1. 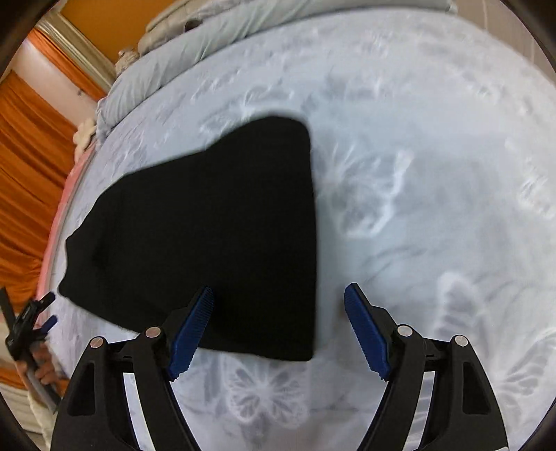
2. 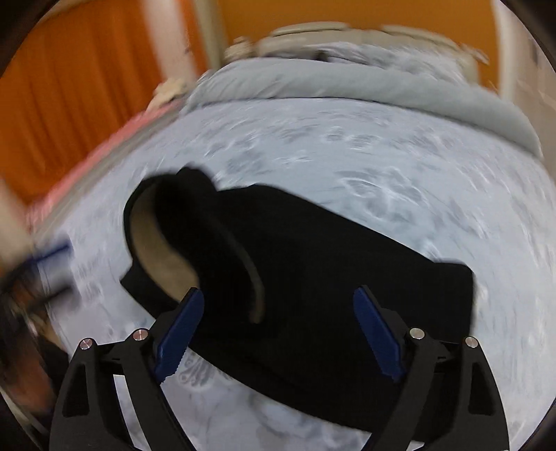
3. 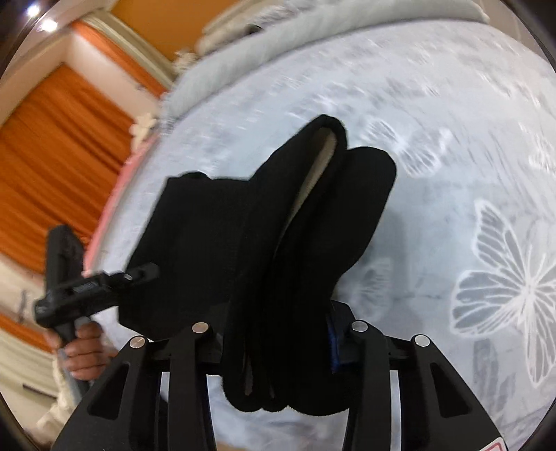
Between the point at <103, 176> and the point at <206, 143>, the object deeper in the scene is the point at <103, 176>.
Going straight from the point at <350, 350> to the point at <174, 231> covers 23.8 cm.
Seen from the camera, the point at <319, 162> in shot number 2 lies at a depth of 38.1 cm.
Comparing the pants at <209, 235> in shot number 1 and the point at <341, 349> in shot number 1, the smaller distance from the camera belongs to the point at <341, 349> in shot number 1.
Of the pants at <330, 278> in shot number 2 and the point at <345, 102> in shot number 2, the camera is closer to the pants at <330, 278> in shot number 2.
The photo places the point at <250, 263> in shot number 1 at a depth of 14.8 cm.
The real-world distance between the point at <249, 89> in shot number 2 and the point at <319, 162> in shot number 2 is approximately 76.2 cm.
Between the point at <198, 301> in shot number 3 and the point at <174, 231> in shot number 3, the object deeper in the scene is the point at <174, 231> in shot number 3.
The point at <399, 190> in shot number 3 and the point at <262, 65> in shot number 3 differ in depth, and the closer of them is the point at <399, 190> in shot number 3.
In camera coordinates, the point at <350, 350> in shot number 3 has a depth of 6.9 cm.
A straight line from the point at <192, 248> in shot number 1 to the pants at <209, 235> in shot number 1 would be 2.0 cm long.
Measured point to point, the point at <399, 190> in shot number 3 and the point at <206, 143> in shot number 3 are 50.5 cm apart.
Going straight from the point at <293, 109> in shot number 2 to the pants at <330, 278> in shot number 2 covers 65.2 cm.
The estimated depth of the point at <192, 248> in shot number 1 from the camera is 17.3 cm.
